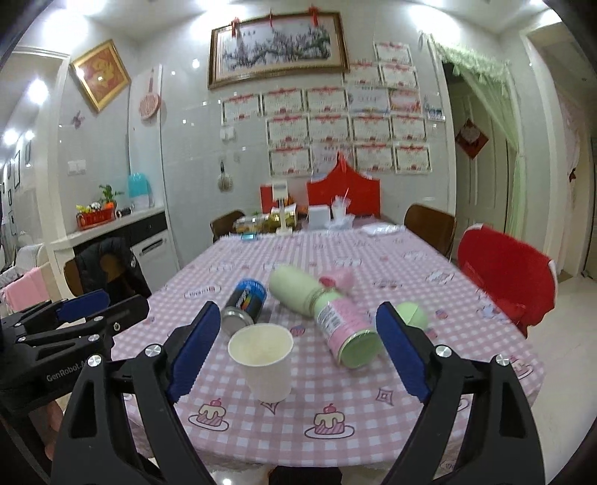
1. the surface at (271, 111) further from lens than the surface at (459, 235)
No.
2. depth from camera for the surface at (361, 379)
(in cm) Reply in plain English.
The surface at (361, 379) sits 26.5 cm from the camera.
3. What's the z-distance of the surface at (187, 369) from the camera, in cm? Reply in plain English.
From the viewpoint of this photo, the surface at (187, 369) is 7.4 cm away.
